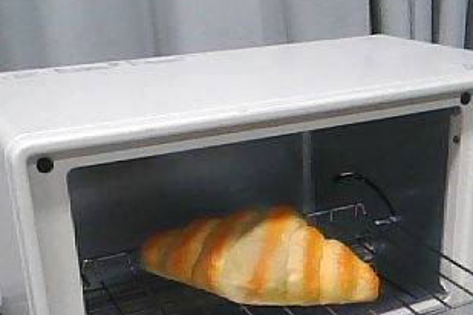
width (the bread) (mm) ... 59
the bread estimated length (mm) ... 138
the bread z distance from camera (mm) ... 449
